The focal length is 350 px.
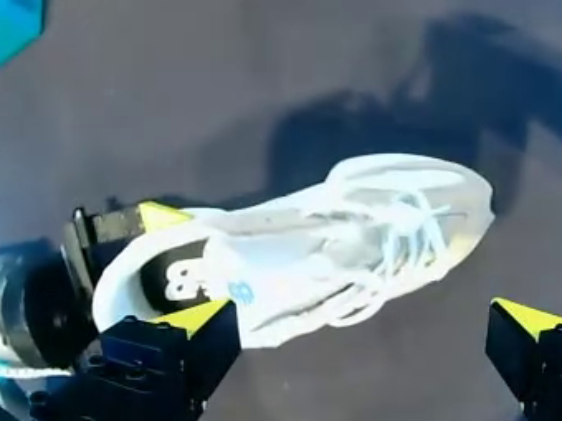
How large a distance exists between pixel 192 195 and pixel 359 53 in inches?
7.06

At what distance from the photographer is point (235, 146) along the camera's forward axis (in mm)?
277

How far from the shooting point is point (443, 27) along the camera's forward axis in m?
0.242

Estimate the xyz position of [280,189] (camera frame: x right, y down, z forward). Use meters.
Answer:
(-0.001, -0.017, 0.280)

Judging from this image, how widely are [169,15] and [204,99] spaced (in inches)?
3.41

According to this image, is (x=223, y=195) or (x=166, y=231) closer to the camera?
(x=166, y=231)

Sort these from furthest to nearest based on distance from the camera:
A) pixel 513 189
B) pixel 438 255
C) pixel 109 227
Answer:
pixel 513 189, pixel 109 227, pixel 438 255

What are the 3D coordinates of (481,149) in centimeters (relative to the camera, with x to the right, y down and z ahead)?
(17.0, -5.1, 25.9)

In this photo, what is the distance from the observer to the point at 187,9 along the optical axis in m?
0.258

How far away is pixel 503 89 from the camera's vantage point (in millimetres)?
247

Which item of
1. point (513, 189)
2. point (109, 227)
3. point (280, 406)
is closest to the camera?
point (109, 227)

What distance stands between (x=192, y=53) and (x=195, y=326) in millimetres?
243

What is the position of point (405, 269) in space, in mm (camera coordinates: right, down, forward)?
(74, 37, 200)

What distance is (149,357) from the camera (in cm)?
7.0

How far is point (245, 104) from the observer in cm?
27.0

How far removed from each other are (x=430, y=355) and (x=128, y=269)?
0.278m

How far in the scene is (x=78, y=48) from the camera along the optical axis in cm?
27.2

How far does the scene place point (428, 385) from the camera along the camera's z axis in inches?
12.08

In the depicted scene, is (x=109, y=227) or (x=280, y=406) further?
(x=280, y=406)

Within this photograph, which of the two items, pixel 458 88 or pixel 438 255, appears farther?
pixel 458 88

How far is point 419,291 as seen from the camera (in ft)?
0.943

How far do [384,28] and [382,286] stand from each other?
202 mm

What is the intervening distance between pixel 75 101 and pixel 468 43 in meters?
0.366
